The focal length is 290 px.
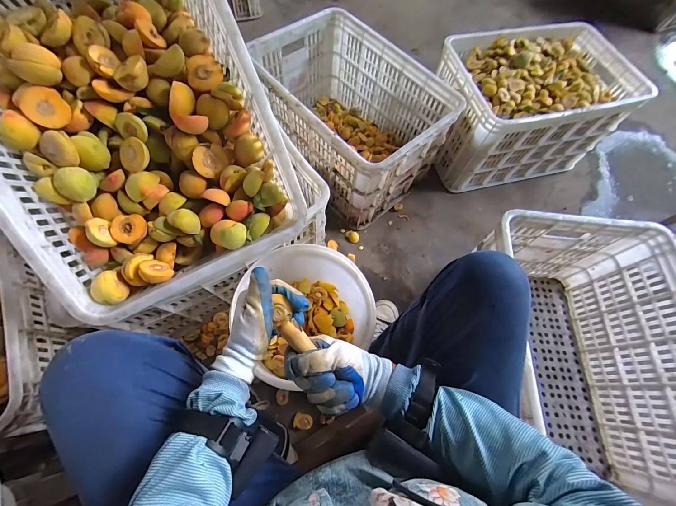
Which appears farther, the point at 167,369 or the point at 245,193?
the point at 245,193

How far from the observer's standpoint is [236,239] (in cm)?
45.4

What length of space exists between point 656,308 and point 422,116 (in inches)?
27.90

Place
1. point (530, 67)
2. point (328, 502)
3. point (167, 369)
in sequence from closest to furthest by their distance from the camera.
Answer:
point (328, 502) < point (167, 369) < point (530, 67)

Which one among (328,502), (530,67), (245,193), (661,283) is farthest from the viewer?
(530,67)

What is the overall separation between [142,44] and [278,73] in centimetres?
48.7

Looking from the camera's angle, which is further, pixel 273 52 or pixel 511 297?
pixel 273 52

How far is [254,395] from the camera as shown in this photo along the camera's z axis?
0.65m

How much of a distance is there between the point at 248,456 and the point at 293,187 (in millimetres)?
364

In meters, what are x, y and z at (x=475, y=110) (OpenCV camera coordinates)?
(0.357, -0.369, 0.751)

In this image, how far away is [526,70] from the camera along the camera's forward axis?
797 mm

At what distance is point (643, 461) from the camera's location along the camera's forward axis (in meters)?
0.60

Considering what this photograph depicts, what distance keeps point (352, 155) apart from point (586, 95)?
2.130 ft

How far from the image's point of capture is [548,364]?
29.76 inches

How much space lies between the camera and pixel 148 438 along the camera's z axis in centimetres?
31.6

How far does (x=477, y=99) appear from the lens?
0.73m

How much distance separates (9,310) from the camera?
1.447 feet

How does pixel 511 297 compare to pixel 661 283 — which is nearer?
pixel 511 297

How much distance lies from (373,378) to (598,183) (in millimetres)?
1144

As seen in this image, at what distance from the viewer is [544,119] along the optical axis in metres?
0.70

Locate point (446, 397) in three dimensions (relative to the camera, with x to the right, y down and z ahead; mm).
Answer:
(127, 170, 340)

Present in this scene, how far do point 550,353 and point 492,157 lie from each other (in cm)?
55.7

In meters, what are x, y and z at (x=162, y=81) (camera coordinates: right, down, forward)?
(-0.272, -0.265, 0.448)
